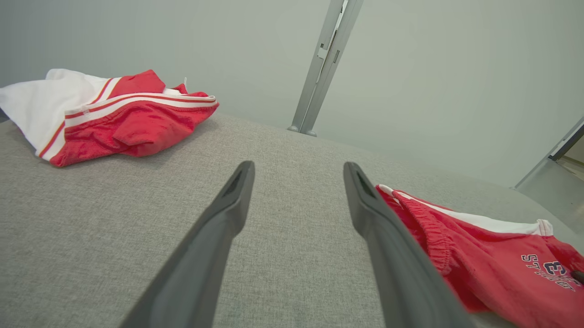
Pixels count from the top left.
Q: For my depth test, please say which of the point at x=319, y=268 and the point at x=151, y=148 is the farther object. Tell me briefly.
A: The more distant is the point at x=151, y=148.
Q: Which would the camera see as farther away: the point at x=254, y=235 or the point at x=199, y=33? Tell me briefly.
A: The point at x=199, y=33 is the farther one.
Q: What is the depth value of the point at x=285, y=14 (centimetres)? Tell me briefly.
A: I'd say 57.4 centimeters.
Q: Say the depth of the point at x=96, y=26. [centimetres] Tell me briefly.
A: The camera is 57.1 centimeters from the point at x=96, y=26.
